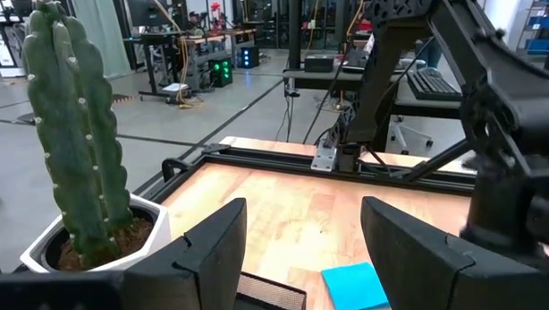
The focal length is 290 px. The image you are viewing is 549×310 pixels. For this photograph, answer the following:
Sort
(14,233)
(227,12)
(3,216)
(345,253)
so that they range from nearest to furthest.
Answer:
(345,253)
(14,233)
(3,216)
(227,12)

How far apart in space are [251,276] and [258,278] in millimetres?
12

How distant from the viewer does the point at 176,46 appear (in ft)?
15.118

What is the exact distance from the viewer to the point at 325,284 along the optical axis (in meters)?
0.418

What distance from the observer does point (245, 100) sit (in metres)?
4.507

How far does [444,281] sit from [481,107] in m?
0.263

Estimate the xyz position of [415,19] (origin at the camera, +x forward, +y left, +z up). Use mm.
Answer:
(368, -180, 174)

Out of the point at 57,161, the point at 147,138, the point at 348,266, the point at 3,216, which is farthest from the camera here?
the point at 147,138

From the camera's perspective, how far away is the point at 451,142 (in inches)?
115.20

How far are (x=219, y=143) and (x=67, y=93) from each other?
0.602m

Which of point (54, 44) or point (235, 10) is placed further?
point (235, 10)

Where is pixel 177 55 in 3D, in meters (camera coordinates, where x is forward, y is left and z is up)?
(4.679, 1.571, 1.599)

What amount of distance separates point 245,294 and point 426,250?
0.387 m

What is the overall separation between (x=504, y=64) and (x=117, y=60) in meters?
6.217

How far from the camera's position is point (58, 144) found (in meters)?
0.247

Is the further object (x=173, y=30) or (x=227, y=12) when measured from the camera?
(x=227, y=12)

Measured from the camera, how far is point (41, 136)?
0.242 m

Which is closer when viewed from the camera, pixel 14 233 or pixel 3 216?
pixel 14 233

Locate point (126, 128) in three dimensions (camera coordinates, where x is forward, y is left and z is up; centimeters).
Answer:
(347.0, 178.0, 31.7)

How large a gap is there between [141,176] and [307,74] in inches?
73.80

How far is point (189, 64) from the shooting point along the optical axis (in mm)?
4751

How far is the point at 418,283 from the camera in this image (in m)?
0.070

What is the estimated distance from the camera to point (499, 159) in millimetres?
246
